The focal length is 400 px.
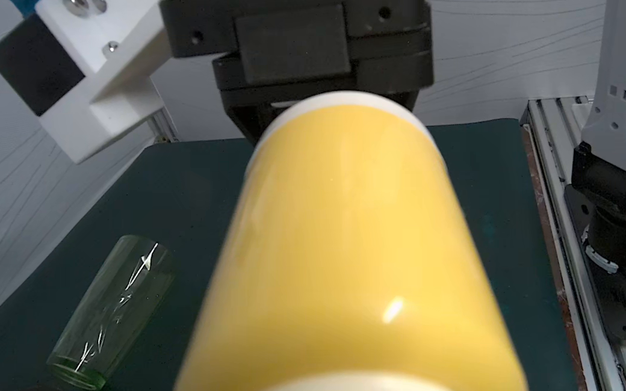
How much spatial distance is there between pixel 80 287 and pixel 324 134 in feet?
2.038

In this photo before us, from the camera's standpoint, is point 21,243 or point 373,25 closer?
point 373,25

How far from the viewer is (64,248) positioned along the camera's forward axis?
0.686 m

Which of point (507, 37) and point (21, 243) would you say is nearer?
point (507, 37)

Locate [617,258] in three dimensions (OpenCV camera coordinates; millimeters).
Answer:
(305, 58, 380)

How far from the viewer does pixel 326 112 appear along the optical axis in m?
0.099

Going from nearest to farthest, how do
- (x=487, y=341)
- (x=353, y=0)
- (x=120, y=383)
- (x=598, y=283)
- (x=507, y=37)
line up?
1. (x=487, y=341)
2. (x=353, y=0)
3. (x=598, y=283)
4. (x=120, y=383)
5. (x=507, y=37)

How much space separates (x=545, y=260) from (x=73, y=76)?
458mm

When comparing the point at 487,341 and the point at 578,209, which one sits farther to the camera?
the point at 578,209

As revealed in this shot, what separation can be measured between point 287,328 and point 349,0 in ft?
0.272

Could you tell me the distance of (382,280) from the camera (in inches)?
2.49

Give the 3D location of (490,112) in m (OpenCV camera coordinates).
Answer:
(0.312, -0.137, 0.669)

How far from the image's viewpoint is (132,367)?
0.492 meters

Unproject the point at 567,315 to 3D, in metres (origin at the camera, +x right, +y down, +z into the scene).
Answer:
(0.252, 0.110, 0.386)

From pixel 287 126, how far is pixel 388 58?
3.5cm

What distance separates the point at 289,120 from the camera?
0.103 m

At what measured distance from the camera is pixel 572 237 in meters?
0.441

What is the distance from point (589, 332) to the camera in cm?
37.9

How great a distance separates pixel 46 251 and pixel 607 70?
77.8cm

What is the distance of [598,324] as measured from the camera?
14.56 inches

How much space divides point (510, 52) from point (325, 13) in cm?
60.2

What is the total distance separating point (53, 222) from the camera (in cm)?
70.3

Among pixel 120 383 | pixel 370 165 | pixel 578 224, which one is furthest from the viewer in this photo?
pixel 120 383
